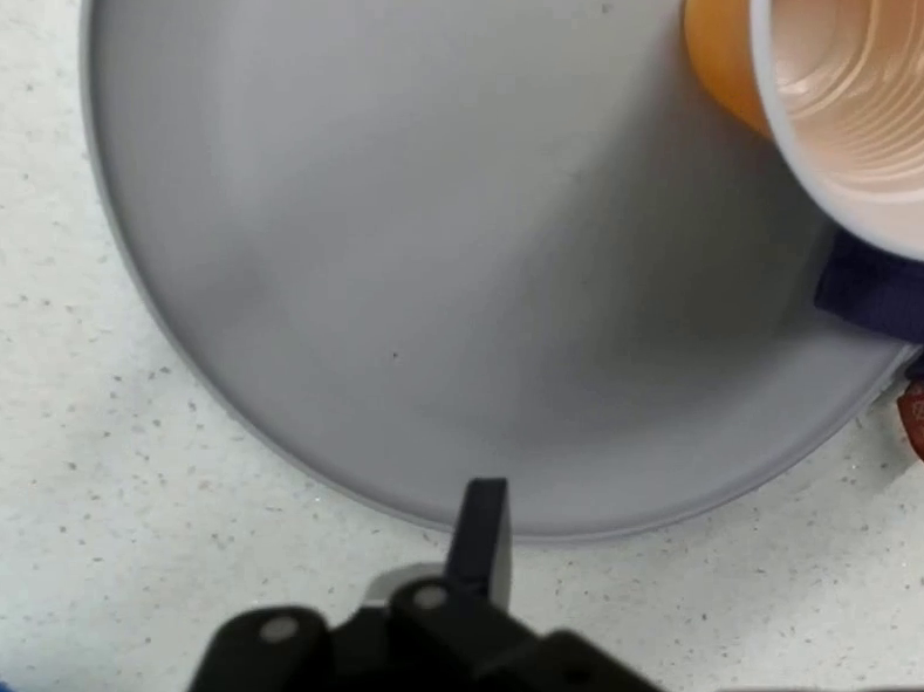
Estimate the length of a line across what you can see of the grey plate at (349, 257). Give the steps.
Physical span ≈ 21.6 cm
Edges: (132, 272), (819, 272)
Span in the image = 819 - 132 = 687 px
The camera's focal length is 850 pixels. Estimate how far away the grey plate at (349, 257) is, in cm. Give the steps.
Distance = focal length × physical span / span in the image = 850 × 21.6 / 687 = 26.7 cm
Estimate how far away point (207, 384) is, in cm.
26.8
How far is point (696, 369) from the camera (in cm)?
29.8
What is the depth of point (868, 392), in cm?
29.9
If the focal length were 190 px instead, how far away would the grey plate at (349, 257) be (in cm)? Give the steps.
Distance = focal length × physical span / span in the image = 190 × 21.6 / 687 = 6.0 cm
